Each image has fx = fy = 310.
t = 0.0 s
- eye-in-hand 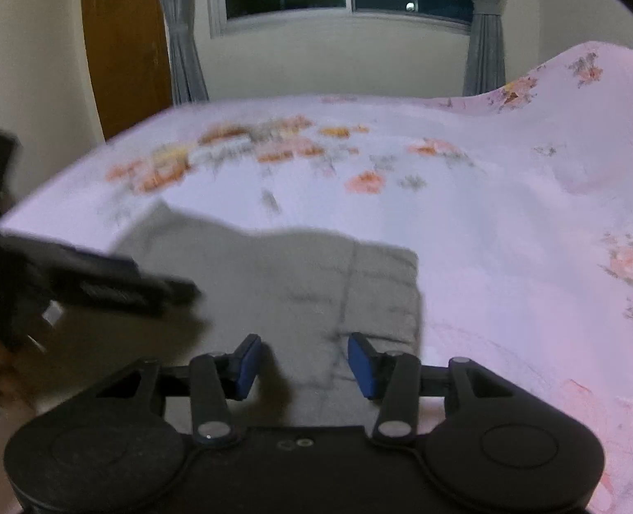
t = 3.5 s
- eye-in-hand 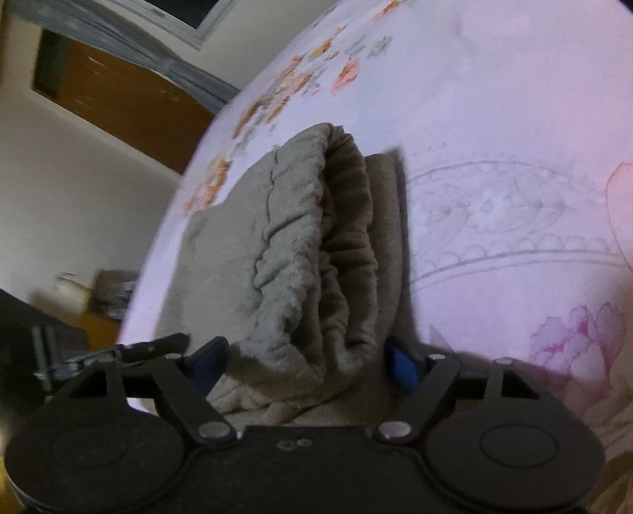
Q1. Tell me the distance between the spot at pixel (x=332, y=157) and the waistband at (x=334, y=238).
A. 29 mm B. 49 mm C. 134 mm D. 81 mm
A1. B

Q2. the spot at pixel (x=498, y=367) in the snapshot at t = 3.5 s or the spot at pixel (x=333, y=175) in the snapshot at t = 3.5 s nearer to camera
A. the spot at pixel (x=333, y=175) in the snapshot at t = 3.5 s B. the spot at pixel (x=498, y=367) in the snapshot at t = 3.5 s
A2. B

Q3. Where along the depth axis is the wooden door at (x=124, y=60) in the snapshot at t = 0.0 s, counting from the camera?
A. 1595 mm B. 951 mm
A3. A

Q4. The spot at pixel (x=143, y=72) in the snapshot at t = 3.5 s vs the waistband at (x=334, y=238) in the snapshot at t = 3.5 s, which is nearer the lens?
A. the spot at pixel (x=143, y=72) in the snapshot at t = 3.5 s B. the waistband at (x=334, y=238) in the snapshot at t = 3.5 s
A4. B

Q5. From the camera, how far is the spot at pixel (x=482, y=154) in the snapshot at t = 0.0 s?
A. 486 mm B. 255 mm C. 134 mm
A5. A

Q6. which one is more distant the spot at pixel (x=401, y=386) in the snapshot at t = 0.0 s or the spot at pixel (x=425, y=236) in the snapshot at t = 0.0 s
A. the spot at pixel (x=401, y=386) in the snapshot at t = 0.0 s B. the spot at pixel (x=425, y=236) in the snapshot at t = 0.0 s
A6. B

